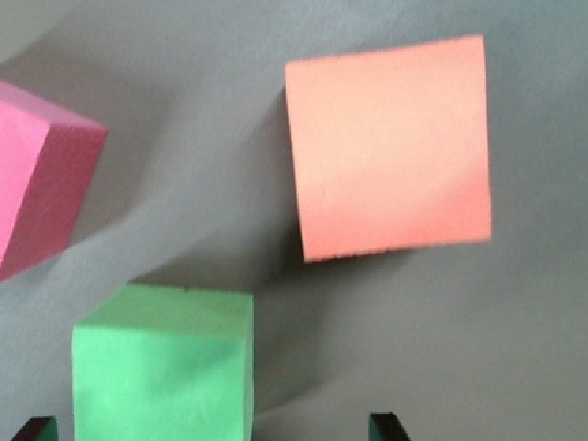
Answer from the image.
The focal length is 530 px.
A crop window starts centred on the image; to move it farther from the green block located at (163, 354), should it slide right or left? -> right
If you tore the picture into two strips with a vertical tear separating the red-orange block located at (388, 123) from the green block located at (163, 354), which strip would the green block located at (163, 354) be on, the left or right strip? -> left
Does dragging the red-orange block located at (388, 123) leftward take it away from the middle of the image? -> no
